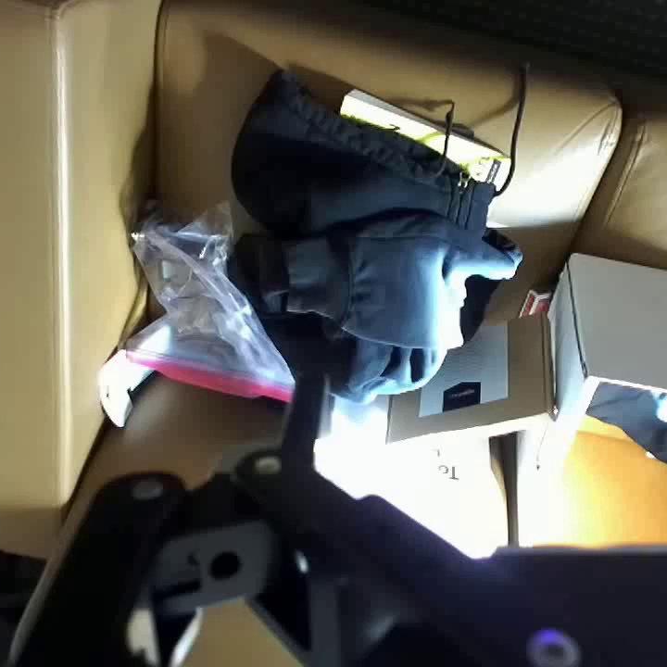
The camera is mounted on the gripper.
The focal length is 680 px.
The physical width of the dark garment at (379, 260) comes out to 0.365m.
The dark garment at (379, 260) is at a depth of 0.751m.
